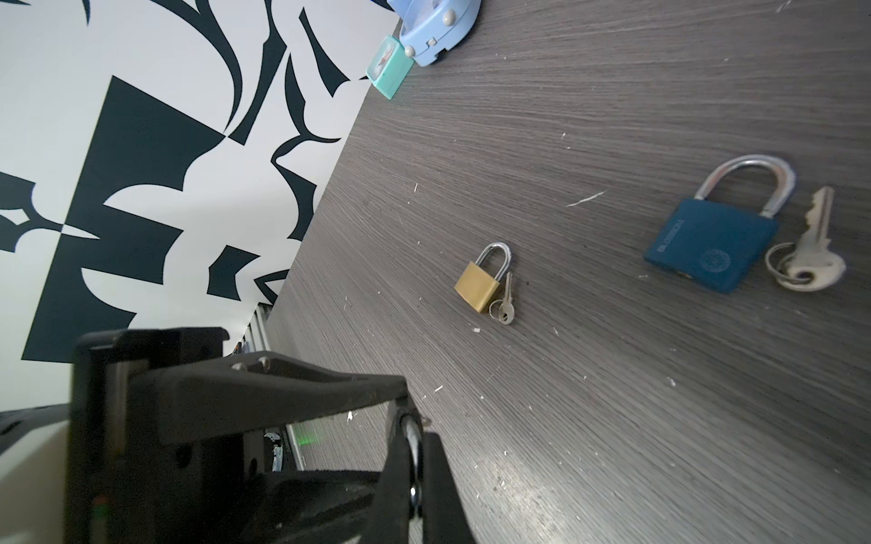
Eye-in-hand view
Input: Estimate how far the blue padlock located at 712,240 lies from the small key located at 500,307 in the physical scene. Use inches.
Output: Approximately 4.8 inches.
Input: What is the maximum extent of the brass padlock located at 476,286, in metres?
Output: About 0.053 metres.
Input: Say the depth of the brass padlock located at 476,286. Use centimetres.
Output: The camera is 24.2 centimetres from the brass padlock located at 476,286.
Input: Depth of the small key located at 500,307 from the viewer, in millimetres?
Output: It's roughly 230 millimetres from the lens.
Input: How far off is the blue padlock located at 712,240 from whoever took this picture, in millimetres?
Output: 146 millimetres.
